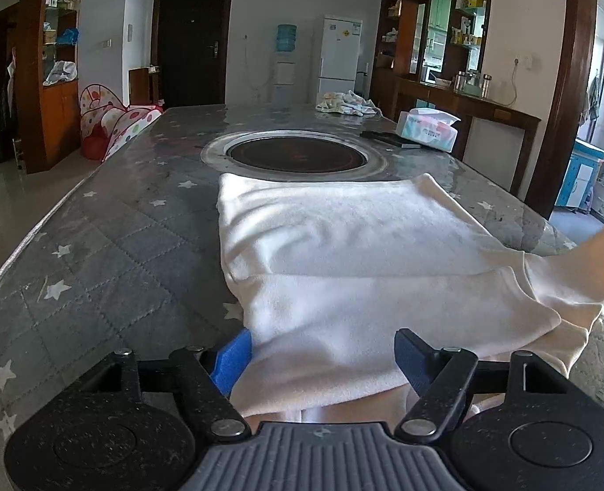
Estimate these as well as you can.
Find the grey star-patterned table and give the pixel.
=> column 115, row 254
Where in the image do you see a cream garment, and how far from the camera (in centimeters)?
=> column 356, row 254, 27.1 cm
